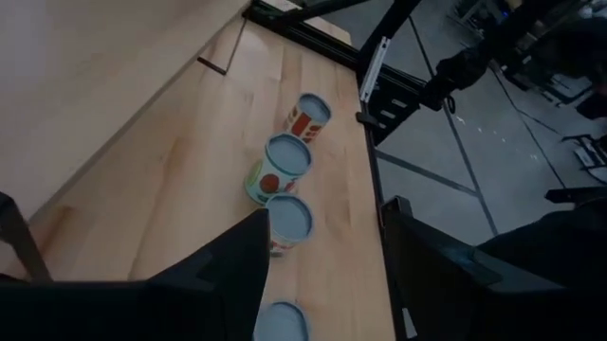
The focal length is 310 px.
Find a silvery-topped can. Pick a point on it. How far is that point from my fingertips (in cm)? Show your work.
Where the fingertips would meet: pixel (333, 227), depth ≈ 11.0 cm
Silvery-topped can: pixel (283, 165), depth ≈ 37.2 cm
Ahead = object depth − fingertip depth = 37.2 − 11.0 = 26.2 cm
Right of the fingertips ≈ -3.7 cm
Down from the fingertips ≈ -2.9 cm
Straight-line distance = √(ahead² + right² + down²) = √(26.2² + (-3.7)² + (-2.9)²) = 26.6 cm
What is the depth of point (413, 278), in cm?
8.6
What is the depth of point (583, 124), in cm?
416.0
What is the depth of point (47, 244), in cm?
28.6
